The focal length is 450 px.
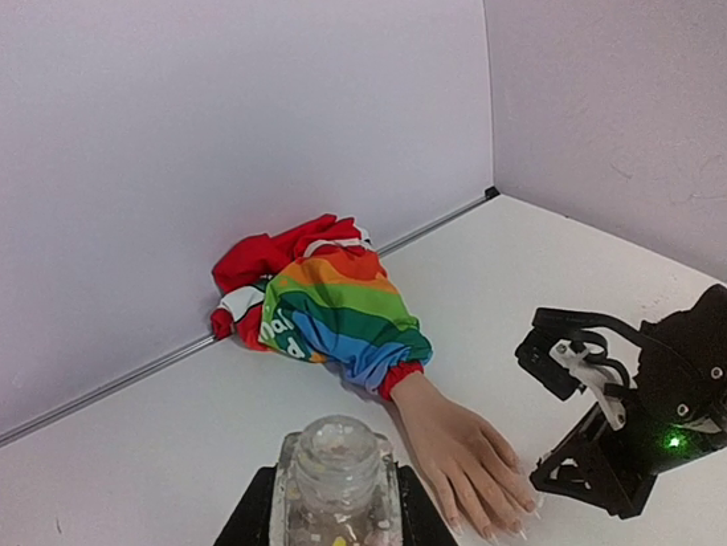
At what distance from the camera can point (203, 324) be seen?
681mm

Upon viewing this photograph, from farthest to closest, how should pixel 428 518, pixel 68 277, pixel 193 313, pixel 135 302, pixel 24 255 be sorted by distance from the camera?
pixel 193 313 → pixel 135 302 → pixel 68 277 → pixel 24 255 → pixel 428 518

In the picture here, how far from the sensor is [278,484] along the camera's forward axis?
0.266ft

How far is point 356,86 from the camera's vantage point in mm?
680

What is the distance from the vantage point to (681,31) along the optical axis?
493 mm

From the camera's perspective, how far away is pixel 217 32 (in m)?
0.518

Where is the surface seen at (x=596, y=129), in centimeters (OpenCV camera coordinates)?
(42.1, -25.2, 70.8)

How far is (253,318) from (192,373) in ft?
0.392

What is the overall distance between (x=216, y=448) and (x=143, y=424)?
121 millimetres

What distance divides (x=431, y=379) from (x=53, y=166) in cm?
54.1

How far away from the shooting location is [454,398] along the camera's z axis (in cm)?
50.5

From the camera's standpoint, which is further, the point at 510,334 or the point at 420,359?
the point at 510,334

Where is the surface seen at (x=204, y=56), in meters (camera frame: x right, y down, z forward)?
(-0.208, -0.285, 0.522)

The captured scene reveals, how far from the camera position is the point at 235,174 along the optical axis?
24.38 inches

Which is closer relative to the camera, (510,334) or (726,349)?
(726,349)

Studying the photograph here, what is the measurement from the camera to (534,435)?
1.450 feet

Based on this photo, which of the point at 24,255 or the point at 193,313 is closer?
the point at 24,255

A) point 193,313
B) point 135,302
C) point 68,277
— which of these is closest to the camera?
point 68,277

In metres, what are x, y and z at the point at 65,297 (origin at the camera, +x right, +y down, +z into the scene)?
(-0.410, 0.038, 0.529)

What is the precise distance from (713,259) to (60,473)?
1.026 m

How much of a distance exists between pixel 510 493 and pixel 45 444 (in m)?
0.591

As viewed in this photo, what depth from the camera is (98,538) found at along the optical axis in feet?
1.235

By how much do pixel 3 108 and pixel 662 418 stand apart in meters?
0.663
